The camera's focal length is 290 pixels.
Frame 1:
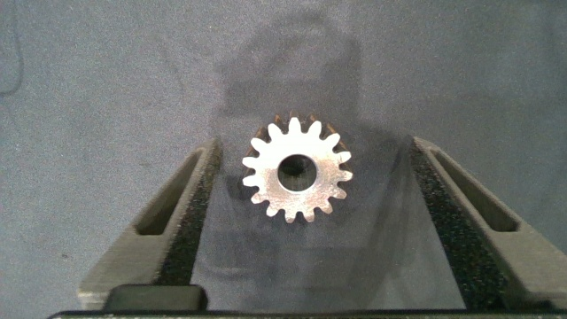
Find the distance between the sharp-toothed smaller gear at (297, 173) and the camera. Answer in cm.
approx. 12.3cm

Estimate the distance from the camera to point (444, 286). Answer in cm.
approx. 15.3cm

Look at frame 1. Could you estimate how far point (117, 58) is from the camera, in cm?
approx. 12.1cm

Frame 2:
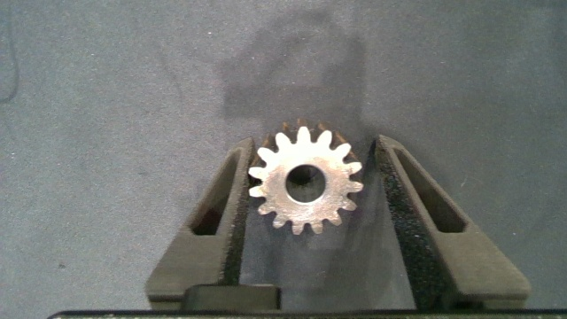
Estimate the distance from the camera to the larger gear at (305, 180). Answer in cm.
approx. 11.8cm

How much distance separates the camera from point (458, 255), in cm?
approx. 7.0cm

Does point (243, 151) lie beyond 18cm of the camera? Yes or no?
no

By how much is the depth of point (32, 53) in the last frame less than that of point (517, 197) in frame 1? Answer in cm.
2.2cm

